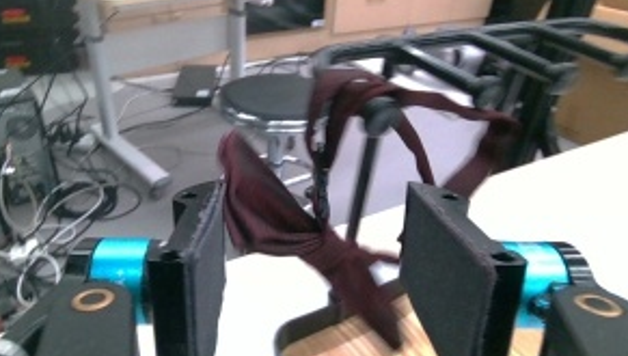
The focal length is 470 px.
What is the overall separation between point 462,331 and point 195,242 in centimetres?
4.8

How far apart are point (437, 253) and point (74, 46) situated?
2692mm

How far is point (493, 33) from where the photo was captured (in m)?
0.233

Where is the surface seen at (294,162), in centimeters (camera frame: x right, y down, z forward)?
(-6.6, -4.8, 151.1)

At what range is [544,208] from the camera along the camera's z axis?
45.8cm

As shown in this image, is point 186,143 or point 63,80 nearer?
point 186,143

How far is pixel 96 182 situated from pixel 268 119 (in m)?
0.781

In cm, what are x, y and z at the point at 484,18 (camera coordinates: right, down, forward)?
(121.7, -115.0, 355.3)

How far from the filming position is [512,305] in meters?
0.075

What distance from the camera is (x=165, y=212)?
57.33 inches

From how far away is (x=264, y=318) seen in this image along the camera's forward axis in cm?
31.4

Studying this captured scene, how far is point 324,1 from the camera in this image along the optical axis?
291.0 centimetres

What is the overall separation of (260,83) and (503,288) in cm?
125.3

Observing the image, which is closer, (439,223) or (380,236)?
(439,223)

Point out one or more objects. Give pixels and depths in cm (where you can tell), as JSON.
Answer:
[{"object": "cloth", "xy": [277, 216]}, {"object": "tray", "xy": [288, 354], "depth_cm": 27.6}]

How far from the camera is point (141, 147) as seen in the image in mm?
1809

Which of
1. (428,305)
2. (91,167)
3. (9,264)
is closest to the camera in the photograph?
(428,305)

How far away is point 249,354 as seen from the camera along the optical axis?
286 millimetres
